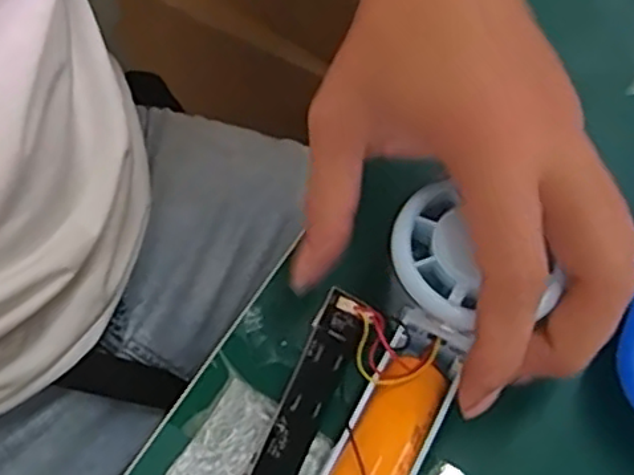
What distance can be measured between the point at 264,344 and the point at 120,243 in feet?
0.481

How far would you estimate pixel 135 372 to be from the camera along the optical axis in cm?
43.0

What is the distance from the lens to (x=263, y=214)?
479mm

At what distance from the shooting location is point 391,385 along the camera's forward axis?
25.3cm

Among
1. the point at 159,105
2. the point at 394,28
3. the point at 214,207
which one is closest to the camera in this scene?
the point at 394,28

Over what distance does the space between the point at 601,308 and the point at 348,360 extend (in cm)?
8.2

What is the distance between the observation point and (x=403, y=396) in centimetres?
25.2

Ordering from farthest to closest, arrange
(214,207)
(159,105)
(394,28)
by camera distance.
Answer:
(159,105) → (214,207) → (394,28)

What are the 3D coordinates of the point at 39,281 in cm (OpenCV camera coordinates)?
(-13.1, 2.1, 33.7)

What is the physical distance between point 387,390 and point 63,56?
0.211 metres

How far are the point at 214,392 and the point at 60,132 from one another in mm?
147

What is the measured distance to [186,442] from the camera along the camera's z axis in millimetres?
273

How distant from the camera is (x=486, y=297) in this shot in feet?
0.755

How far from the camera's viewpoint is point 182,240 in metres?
0.465

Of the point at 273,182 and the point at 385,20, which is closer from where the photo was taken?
the point at 385,20

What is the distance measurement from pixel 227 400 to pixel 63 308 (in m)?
0.142

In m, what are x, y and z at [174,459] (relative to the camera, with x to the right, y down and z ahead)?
(-0.052, 0.081, 0.267)

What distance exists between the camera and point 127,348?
0.440 metres

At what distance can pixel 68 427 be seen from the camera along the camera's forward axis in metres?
0.416

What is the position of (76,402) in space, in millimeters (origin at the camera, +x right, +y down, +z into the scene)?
(-141, 97, 422)

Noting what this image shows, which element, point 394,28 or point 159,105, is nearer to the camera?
point 394,28

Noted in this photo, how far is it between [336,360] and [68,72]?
189 mm
